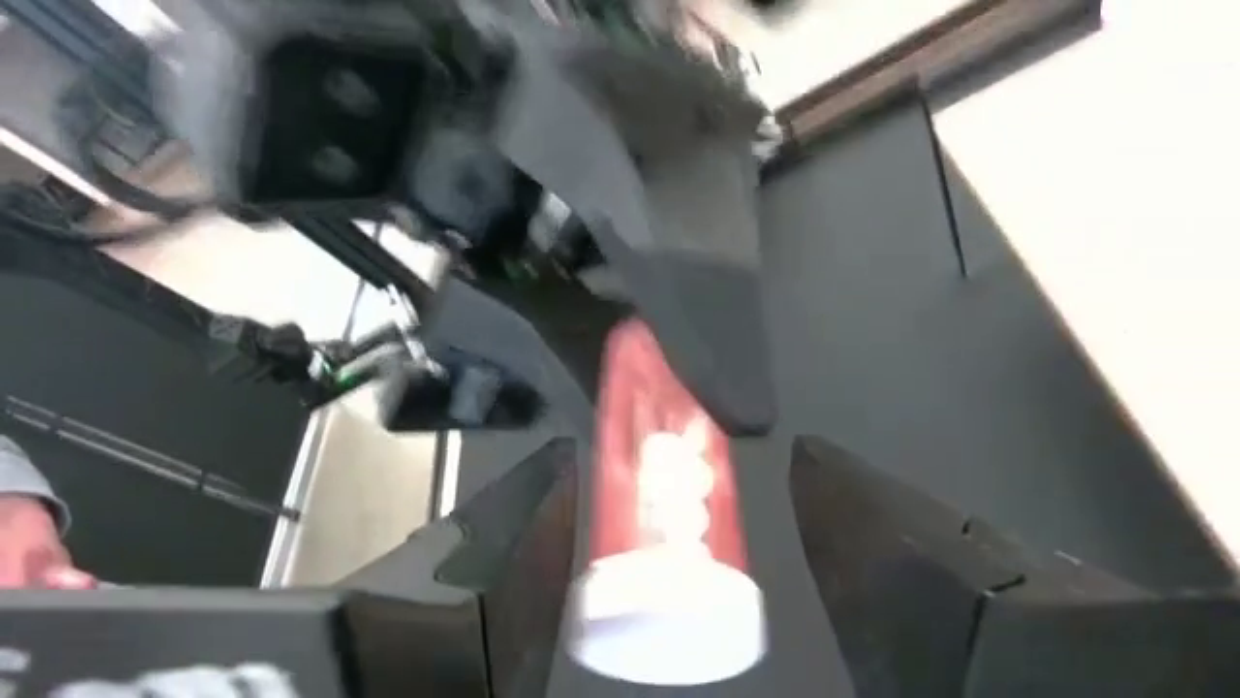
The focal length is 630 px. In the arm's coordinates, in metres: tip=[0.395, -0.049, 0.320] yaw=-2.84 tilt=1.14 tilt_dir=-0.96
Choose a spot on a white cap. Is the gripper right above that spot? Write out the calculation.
White cap: at (665, 605)
Spot straight below the gripper: (683, 459)
Gap right in the picture ≈ -0.004 m
Gap up in the picture ≈ -0.025 m
Picture right, in the arm's axes = (cos(yaw), sin(yaw)) = (cos(-2.84), sin(-2.84)) = (-0.955, -0.297)
Picture up, in the arm's axes = (-sin(yaw), cos(yaw)) = (0.297, -0.955)
Move = gap right * picture right + gap up * picture up = -0.004 * (-0.955, -0.297) + (-0.025) * (0.297, -0.955) = (-0.004, 0.025) m
Goal = tip + move = (0.395, -0.049) + (-0.004, 0.025) = (0.391, -0.024) m
Distance to move = sqrt((-0.004)^2 + 0.025^2) = 0.025 m
Lined up (within 0.02 m)? 0.025 >= 0.02, so no
